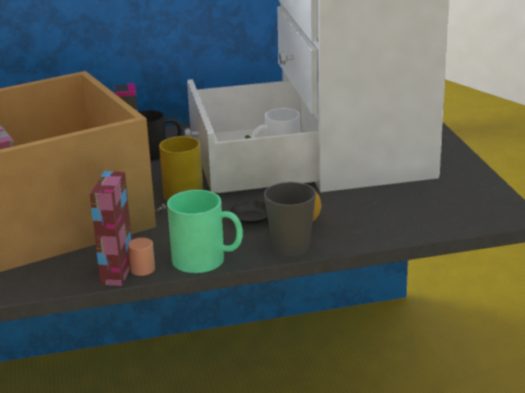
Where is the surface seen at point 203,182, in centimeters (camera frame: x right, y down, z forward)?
(-12.1, -2.9, 202.1)

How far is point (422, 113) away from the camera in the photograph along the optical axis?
193.1 cm

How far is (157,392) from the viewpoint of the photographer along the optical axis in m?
2.38

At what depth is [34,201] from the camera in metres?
1.71

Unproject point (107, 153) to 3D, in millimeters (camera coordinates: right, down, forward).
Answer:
(-274, -76, 1743)

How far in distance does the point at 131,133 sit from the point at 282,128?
13.90 inches

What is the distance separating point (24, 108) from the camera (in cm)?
194.0

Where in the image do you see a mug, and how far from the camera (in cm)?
(180, 165), 189.9 cm

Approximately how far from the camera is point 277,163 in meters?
1.94

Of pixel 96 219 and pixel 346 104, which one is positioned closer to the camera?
pixel 96 219

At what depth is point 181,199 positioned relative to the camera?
1731 mm

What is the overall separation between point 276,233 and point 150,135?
0.49 m

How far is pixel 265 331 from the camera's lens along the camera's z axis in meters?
2.59

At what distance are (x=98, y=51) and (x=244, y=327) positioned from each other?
844 mm

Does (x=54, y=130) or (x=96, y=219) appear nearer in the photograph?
(x=96, y=219)

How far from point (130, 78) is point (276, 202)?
2.145ft

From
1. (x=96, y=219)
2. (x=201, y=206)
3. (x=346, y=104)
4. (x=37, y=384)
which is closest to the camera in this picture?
(x=96, y=219)

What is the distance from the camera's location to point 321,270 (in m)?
1.74
